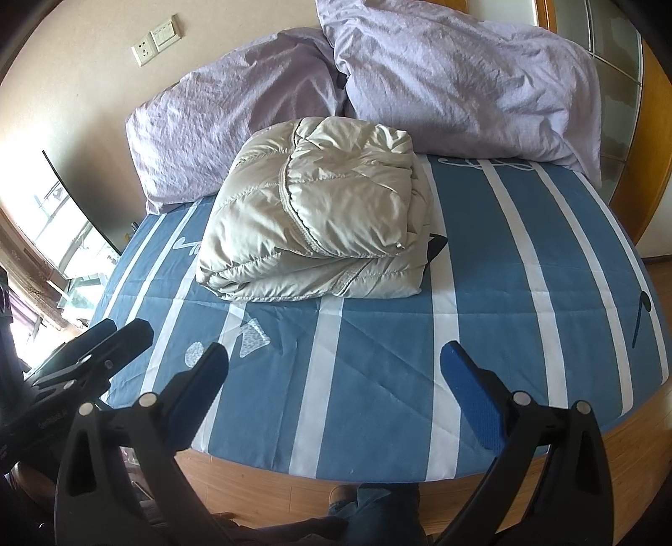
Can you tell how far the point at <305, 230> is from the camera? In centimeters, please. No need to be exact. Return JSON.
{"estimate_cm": 24}
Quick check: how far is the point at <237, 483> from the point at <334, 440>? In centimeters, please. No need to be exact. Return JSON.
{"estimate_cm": 76}
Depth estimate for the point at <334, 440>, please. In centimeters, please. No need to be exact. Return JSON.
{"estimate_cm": 22}
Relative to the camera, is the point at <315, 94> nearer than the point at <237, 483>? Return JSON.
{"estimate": true}
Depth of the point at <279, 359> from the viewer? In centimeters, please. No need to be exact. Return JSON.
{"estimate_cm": 28}
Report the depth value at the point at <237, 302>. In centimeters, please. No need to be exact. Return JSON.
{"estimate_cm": 34}
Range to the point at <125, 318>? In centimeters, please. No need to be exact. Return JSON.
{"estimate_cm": 38}
